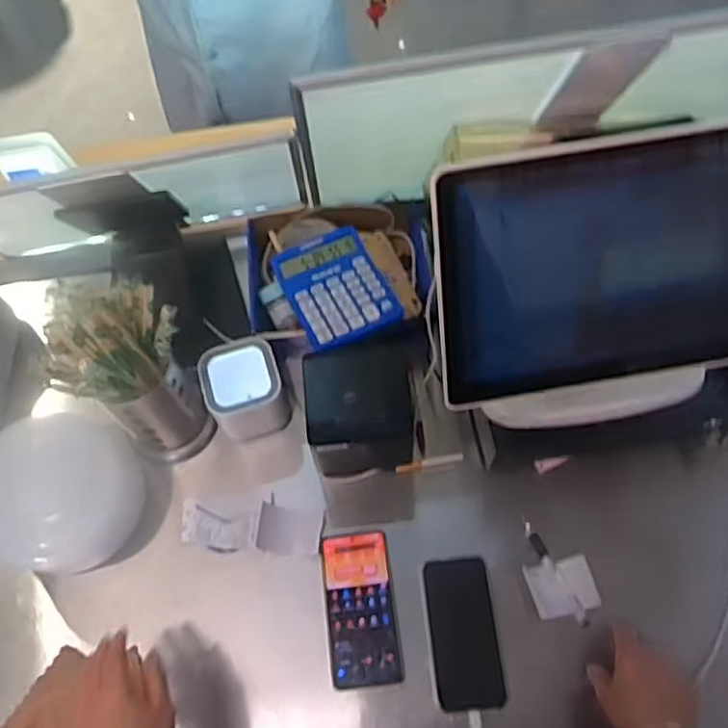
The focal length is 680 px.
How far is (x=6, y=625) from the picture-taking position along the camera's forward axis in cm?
76.0

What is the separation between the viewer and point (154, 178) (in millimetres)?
903

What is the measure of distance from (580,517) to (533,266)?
542 mm

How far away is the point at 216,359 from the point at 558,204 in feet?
1.440

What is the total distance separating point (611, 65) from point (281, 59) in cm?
81.3

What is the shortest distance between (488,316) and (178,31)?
96.5cm

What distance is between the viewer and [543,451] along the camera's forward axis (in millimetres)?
1005

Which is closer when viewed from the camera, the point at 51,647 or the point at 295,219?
the point at 51,647

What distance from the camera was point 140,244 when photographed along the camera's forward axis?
0.849 meters

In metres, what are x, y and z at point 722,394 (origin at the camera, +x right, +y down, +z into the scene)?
(0.413, 0.035, 0.784)

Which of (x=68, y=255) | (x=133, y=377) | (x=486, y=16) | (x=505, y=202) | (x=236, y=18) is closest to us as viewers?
(x=505, y=202)

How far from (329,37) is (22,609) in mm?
1124

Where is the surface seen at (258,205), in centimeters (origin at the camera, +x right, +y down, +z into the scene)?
(-14.7, -22.0, 94.7)

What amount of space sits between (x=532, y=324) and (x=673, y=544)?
50.1 cm

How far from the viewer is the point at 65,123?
6.967ft

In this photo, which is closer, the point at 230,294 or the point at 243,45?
the point at 230,294

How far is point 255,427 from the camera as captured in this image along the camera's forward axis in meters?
0.832

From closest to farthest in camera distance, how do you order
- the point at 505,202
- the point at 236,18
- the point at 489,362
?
the point at 505,202, the point at 489,362, the point at 236,18

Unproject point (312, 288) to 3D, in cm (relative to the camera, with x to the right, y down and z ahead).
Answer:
(-6.4, -9.3, 84.1)

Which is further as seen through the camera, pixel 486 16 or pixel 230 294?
pixel 486 16

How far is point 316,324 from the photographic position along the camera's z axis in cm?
81.6

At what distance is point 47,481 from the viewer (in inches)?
28.75

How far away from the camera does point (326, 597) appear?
76.5 centimetres
